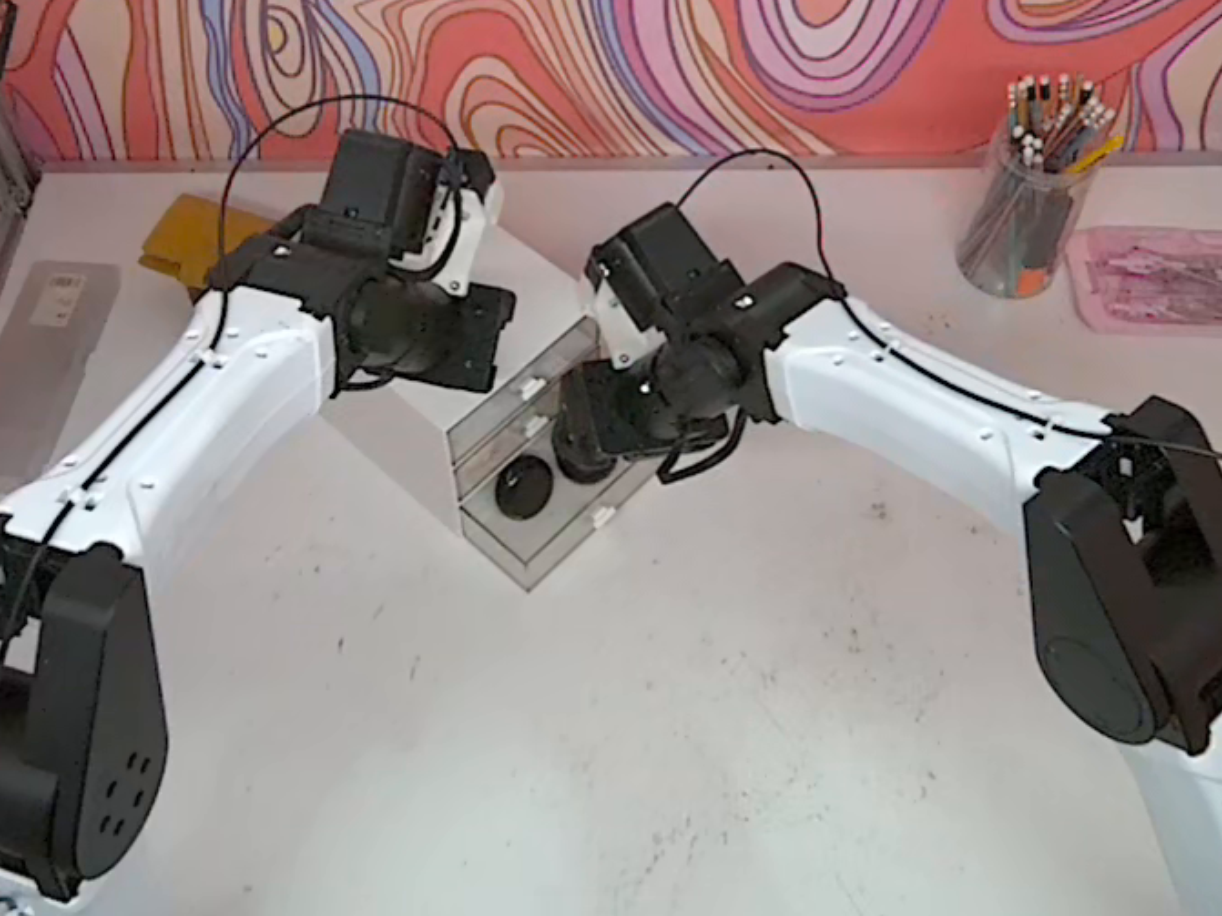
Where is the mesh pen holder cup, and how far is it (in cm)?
(1020, 224), 108.4 cm
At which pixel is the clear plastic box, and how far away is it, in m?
(64, 306), 1.090 m
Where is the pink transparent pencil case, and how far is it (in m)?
(1126, 281), 1.133 m
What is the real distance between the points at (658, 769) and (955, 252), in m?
0.53
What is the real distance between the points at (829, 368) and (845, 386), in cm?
1.4
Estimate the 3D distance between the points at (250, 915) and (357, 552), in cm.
24.8
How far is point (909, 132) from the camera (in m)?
1.21
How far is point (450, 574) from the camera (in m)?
0.97
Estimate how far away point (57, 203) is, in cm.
123.6
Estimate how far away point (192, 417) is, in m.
0.56
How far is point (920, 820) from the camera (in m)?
0.87
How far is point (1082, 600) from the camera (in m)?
0.55
